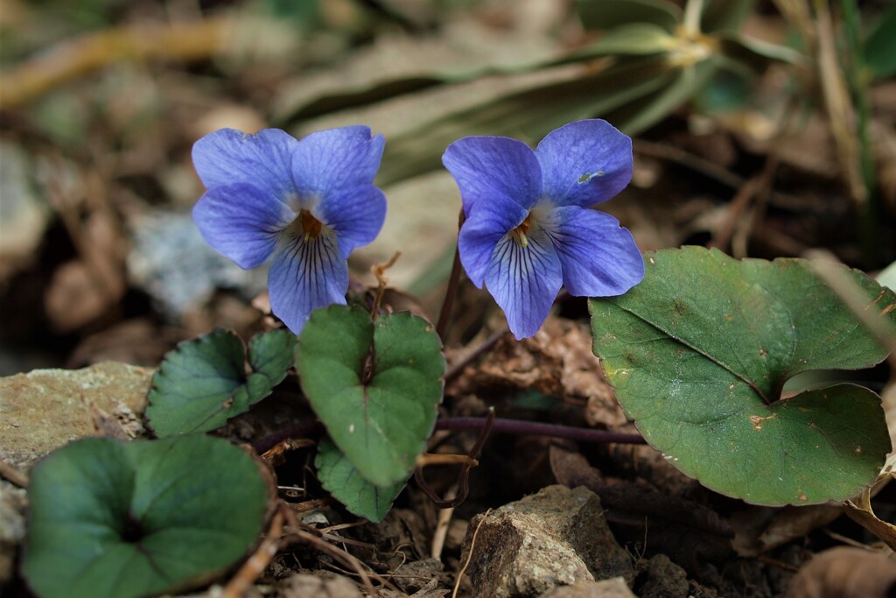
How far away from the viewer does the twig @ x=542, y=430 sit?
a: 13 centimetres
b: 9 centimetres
a: 13 centimetres
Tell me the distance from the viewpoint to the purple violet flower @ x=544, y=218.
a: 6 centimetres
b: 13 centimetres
b: 13 centimetres
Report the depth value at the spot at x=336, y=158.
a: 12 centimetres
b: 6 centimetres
a: 12 centimetres
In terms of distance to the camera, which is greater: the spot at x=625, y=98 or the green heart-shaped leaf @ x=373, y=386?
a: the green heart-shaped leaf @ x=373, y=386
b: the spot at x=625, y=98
b: the spot at x=625, y=98
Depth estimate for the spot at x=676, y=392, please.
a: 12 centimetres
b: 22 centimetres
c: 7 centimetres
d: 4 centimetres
a: 12 centimetres
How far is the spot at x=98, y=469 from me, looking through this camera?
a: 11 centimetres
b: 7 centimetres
a: 11 centimetres
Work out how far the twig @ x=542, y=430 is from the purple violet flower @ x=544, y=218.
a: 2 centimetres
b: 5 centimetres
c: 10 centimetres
a: 2 centimetres
